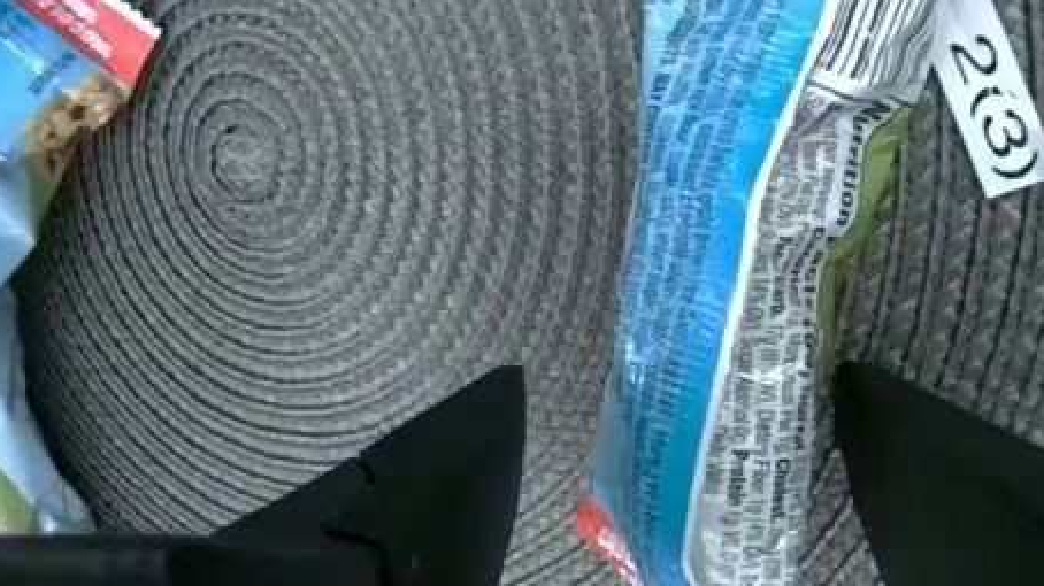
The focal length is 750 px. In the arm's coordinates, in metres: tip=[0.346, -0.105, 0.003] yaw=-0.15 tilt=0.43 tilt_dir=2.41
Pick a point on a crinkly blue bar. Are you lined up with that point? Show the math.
Crinkly blue bar: at (730, 265)
Where the gripper would land: (688, 400)
Gap right in the picture ≈ 0.010 m
Gap up in the picture ≈ 0.023 m
Picture right, in the arm's axes = (cos(yaw), sin(yaw)) = (cos(-0.15), sin(-0.15)) = (0.989, -0.149)
Picture up, in the arm's axes = (-sin(yaw), cos(yaw)) = (0.149, 0.989)
Move = gap right × picture right + gap up × picture up = 0.010 × (0.989, -0.149) + 0.023 × (0.149, 0.989) = (0.013, 0.021) m
Target = tip + move = (0.346, -0.105) + (0.013, 0.021) = (0.359, -0.084) m
Length of the move = √(0.013² + 0.021²) = 0.025 m
Lined up (within 0.02 m)? 0.025 ≥ 0.02, so no
